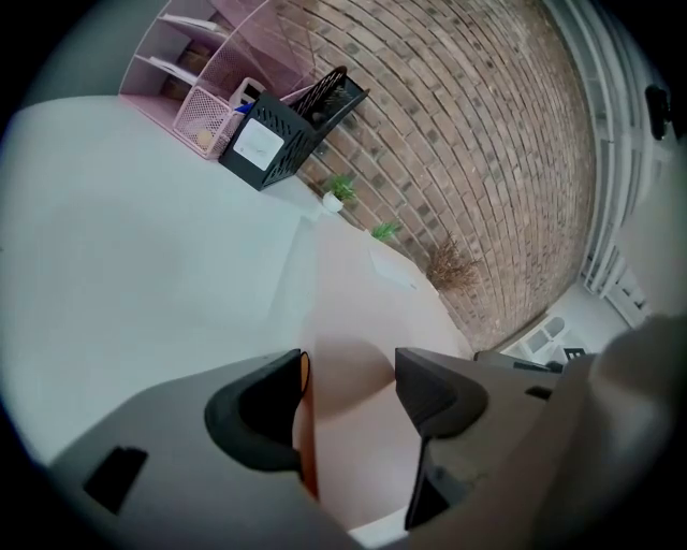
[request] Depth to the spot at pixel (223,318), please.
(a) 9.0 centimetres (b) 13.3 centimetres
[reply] a
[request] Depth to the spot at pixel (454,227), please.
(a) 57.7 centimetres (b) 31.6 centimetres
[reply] a
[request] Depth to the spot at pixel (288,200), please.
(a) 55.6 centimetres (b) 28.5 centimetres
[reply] b
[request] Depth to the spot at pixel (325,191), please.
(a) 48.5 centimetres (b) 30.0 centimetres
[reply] a
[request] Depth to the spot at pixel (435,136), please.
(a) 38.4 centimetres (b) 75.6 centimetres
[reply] a
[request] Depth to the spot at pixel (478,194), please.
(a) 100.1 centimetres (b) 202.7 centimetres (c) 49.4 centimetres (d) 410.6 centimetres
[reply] c
